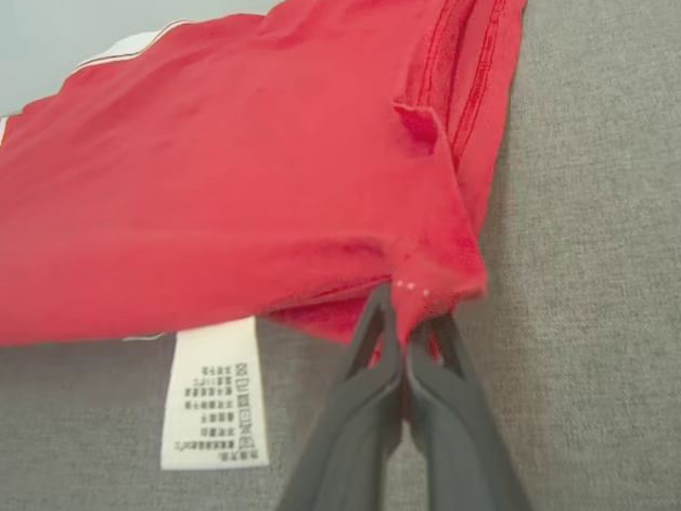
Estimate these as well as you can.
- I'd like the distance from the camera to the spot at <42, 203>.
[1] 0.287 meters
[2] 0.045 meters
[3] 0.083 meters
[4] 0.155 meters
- 1
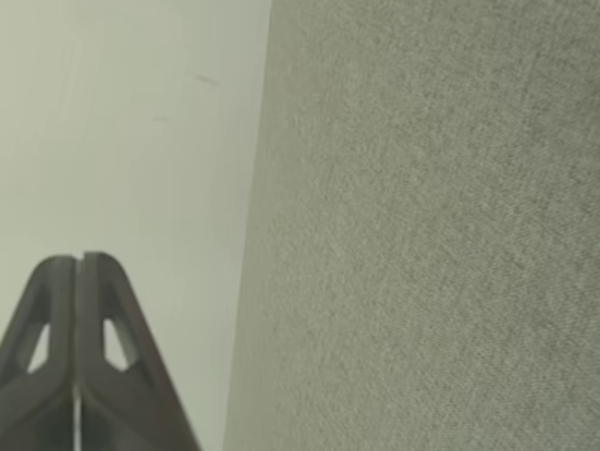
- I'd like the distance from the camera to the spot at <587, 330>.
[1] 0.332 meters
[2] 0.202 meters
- 2
